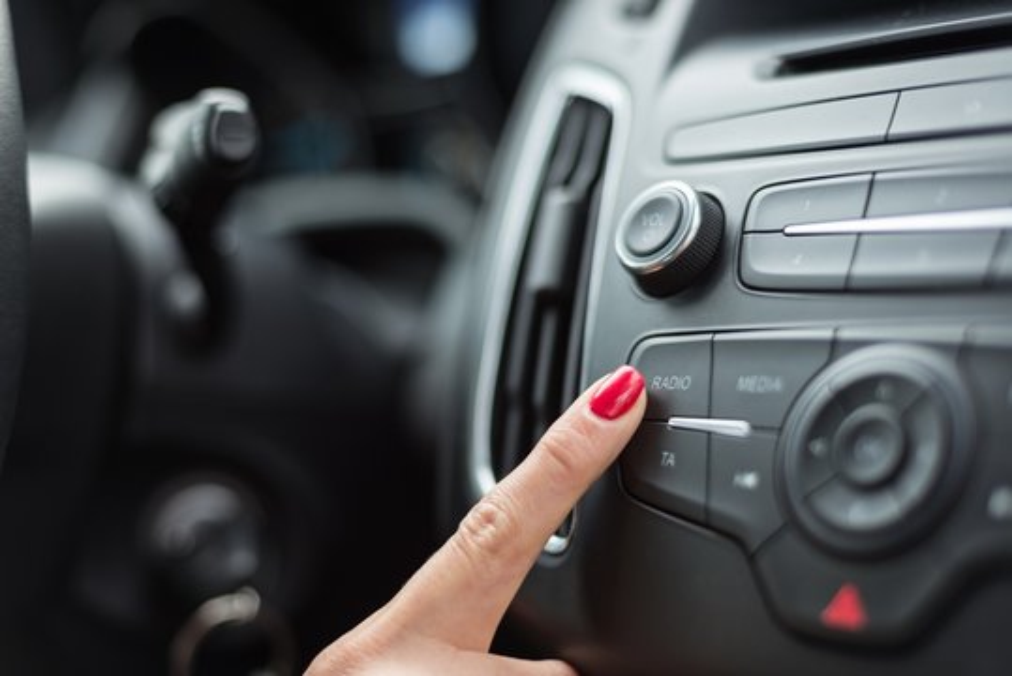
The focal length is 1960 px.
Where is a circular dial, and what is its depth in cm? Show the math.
Location: (875, 447)
Opposite edges: (819, 541), (935, 353)
Size in the image = sqrt((935 - 819)^2 + (541 - 353)^2) = 221 px
True size: about 5.0 cm
Distance = focal length * true size / size in the image = 1960 * 5.0 / 221 = 44.3 cm
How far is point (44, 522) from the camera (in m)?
0.62
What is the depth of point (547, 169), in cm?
56.3
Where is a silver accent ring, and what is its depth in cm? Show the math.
Location: (678, 237)
Opposite edges: (629, 271), (691, 188)
Size in the image = sqrt((691 - 629)^2 + (271 - 188)^2) = 104 px
True size: about 2.5 cm
Distance = focal length * true size / size in the image = 1960 * 2.5 / 104 = 47.1 cm
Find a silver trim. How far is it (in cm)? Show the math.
Location: (517, 237)
Opposite edges: (472, 496), (581, 64)
Size in the image = sqrt((581 - 472)^2 + (496 - 64)^2) = 446 px
True size: about 12.8 cm
Distance = focal length * true size / size in the image = 1960 * 12.8 / 446 = 56.3 cm
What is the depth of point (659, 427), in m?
0.48
